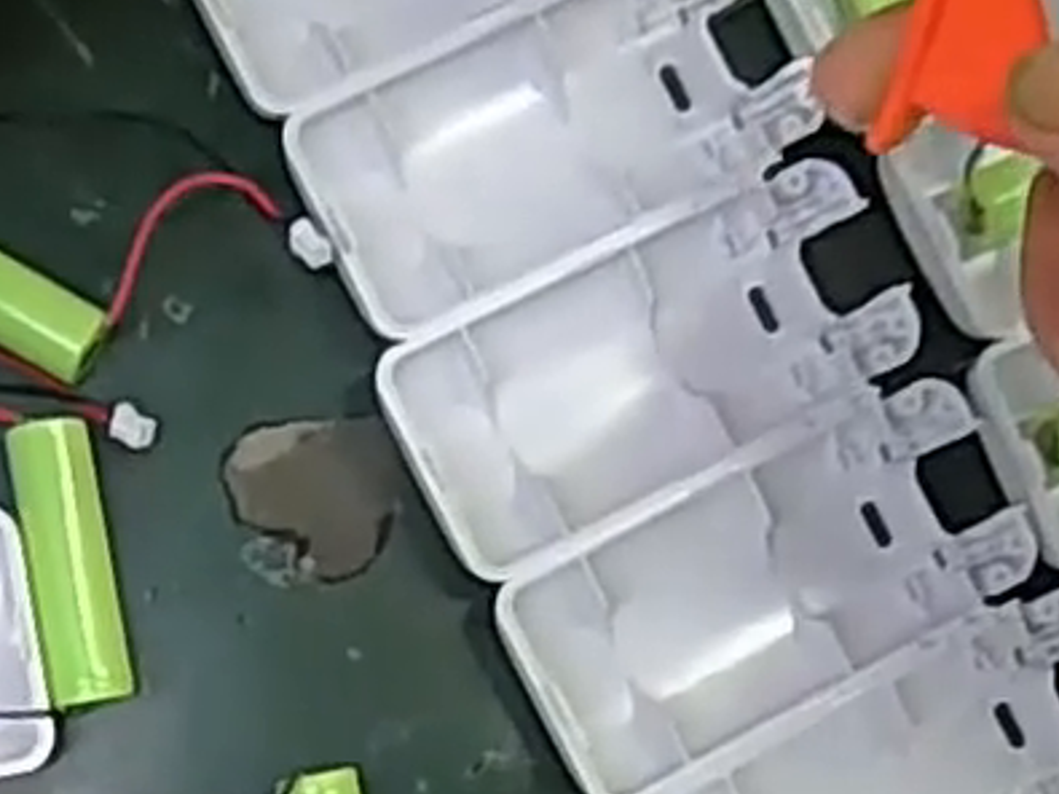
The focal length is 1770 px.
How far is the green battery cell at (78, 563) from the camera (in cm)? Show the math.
Edge pixels: (43, 416), (94, 706)
True size ≈ 5.1 cm
Apparent size = √((94 − 43)² + (706 − 416)²) = 294 px
Distance from the camera = focal length × true size / apparent size = 1770 × 5.1 / 294 = 30.7 cm
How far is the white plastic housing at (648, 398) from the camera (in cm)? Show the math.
Edge pixels: (394, 439), (863, 205)
True size ≈ 9.5 cm
Apparent size = √((863 − 394)² + (439 − 205)²) = 524 px
Distance from the camera = focal length × true size / apparent size = 1770 × 9.5 / 524 = 32.1 cm
